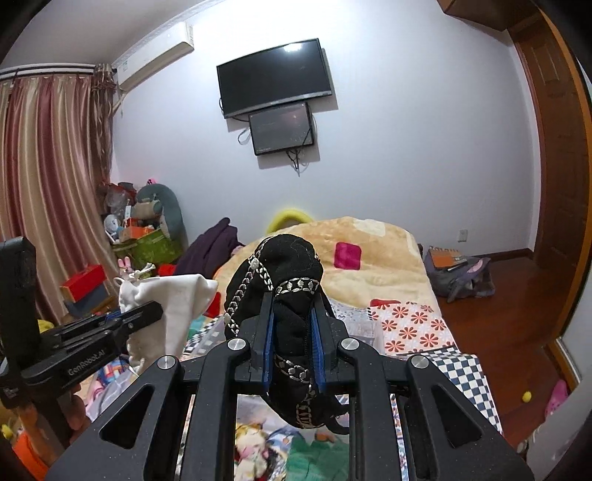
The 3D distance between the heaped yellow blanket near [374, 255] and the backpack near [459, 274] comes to eighty-one centimetres.
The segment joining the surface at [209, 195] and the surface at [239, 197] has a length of twenty-six centimetres.
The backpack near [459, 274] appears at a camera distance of one hundred five centimetres.
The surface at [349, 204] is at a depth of one hundred forty-six centimetres.
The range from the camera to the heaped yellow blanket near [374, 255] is sixty-nine centimetres.
